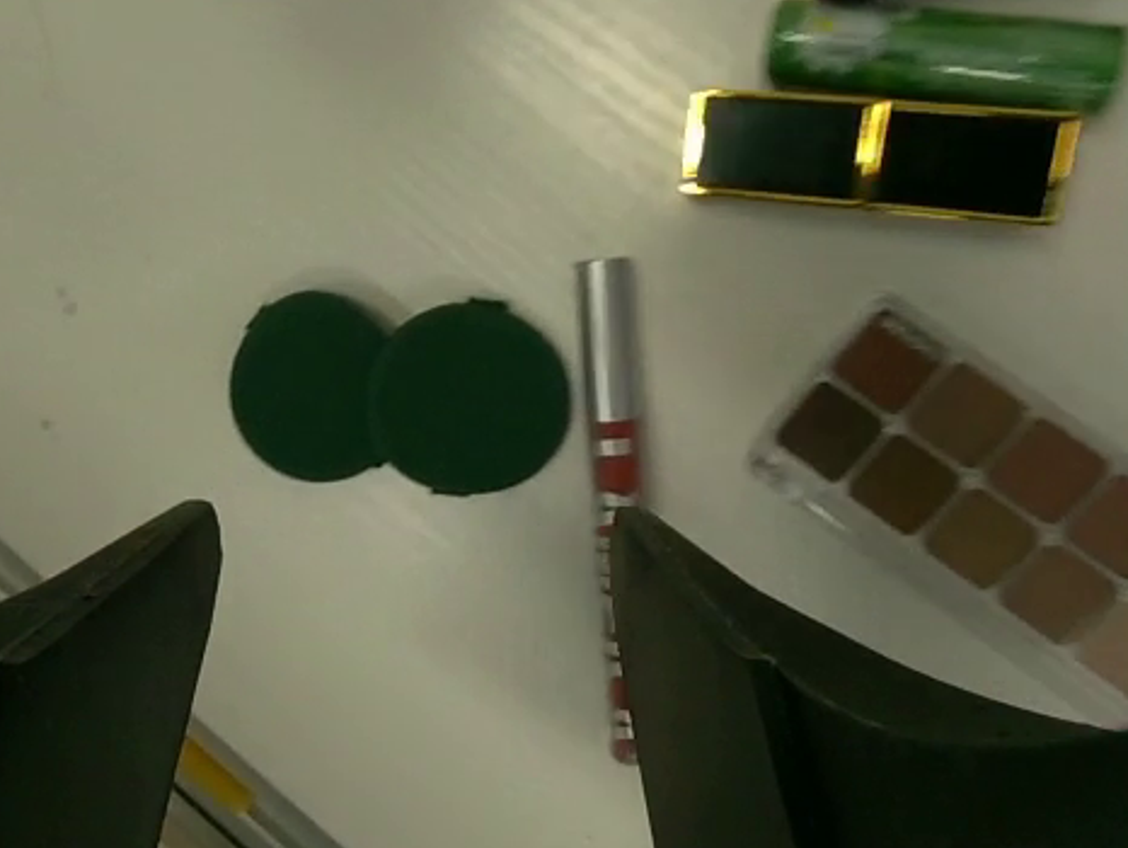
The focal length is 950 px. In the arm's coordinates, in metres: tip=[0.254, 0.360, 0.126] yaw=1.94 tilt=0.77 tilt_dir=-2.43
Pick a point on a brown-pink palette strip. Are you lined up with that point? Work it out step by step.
Brown-pink palette strip: pixel (983, 495)
Spot straight below the gripper: (548, 418)
Offset right in the image ≈ 0.103 m
Offset up in the image ≈ -0.012 m
Image right, in the arm's axes = (cos(yaw), sin(yaw)) = (cos(1.94), sin(1.94)) = (-0.361, 0.933)
Image up, in the arm's axes = (-sin(yaw), cos(yaw)) = (-0.933, -0.361)
Move = offset right × image right + offset up × image up = 0.103 × (-0.361, 0.933) + (-0.012) × (-0.933, -0.361) = (-0.026, 0.100) m
Target = tip + move = (0.254, 0.360) + (-0.026, 0.100) = (0.228, 0.460) m
Distance to move = √((-0.026)² + 0.100²) = 0.103 m
Lined up (within 0.02 m)? 0.103 ≥ 0.02, so no
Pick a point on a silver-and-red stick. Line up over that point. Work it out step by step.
Silver-and-red stick: pixel (616, 444)
Spot straight below the gripper: (548, 418)
Offset right in the image ≈ 0.019 m
Offset up in the image ≈ -0.004 m
Image right, in the arm's axes = (cos(yaw), sin(yaw)) = (cos(1.94), sin(1.94)) = (-0.361, 0.933)
Image up, in the arm's axes = (-sin(yaw), cos(yaw)) = (-0.933, -0.361)
Move = offset right × image right + offset up × image up = 0.019 × (-0.361, 0.933) + (-0.004) × (-0.933, -0.361) = (-0.003, 0.019) m
Target = tip + move = (0.254, 0.360) + (-0.003, 0.019) = (0.251, 0.379) m
Distance to move = √((-0.003)² + 0.019²) = 0.019 m
Already lined up (within 0.02 m)? 0.019 < 0.02, so yes
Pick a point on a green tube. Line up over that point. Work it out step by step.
Green tube: pixel (947, 52)
Spot straight below the gripper: (548, 418)
Offset right in the image ≈ 0.085 m
Offset up in the image ≈ 0.083 m
Image right, in the arm's axes = (cos(yaw), sin(yaw)) = (cos(1.94), sin(1.94)) = (-0.361, 0.933)
Image up, in the arm's axes = (-sin(yaw), cos(yaw)) = (-0.933, -0.361)
Move = offset right × image right + offset up × image up = 0.085 × (-0.361, 0.933) + 0.083 × (-0.933, -0.361) = (-0.108, 0.049) m
Target = tip + move = (0.254, 0.360) + (-0.108, 0.049) = (0.146, 0.409) m
Distance to move = √((-0.108)² + 0.049²) = 0.119 m
Already lined up (within 0.02 m)? 0.119 ≥ 0.02, so no
